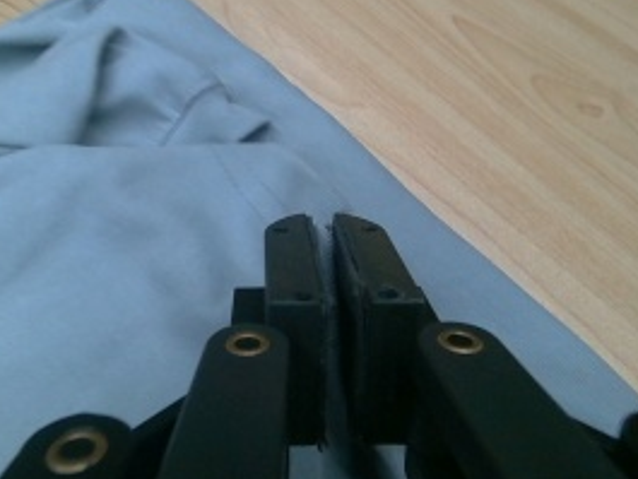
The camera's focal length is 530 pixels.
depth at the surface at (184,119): 14.4cm
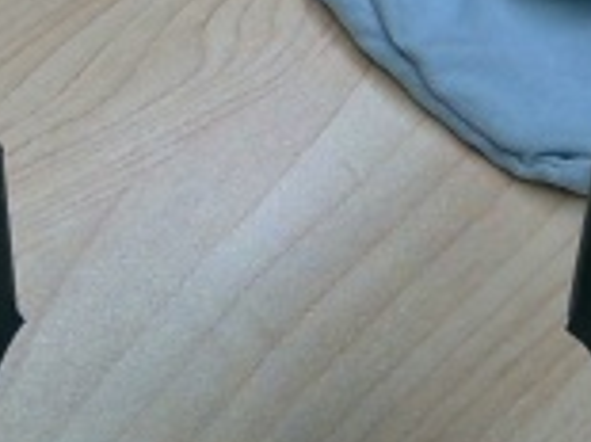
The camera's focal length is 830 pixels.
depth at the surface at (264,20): 19.0cm
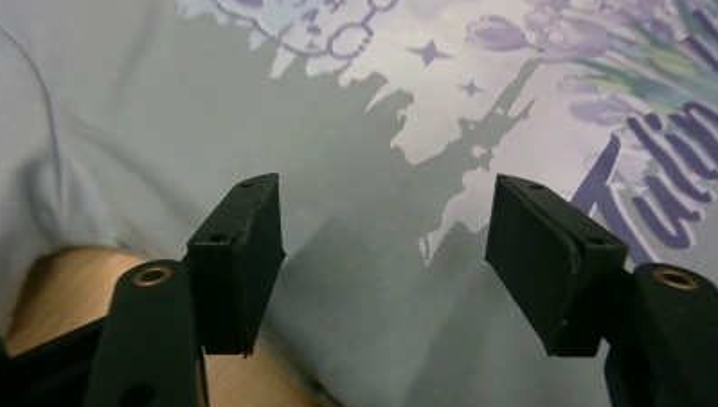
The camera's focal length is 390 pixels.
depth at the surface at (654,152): 12.7cm
